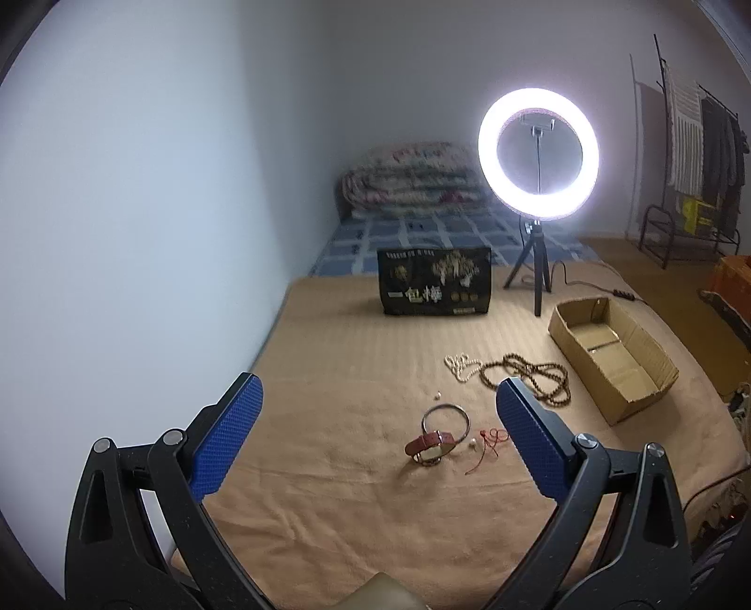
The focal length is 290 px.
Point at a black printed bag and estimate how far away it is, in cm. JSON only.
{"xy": [433, 282], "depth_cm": 58.7}
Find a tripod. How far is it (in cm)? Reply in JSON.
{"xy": [537, 154], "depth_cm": 45.2}
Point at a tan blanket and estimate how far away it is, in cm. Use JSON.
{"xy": [338, 376], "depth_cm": 48.8}
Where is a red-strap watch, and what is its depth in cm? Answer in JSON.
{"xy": [429, 443], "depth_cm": 30.9}
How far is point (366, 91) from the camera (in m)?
1.346
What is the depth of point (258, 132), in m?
0.568
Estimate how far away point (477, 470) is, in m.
0.309
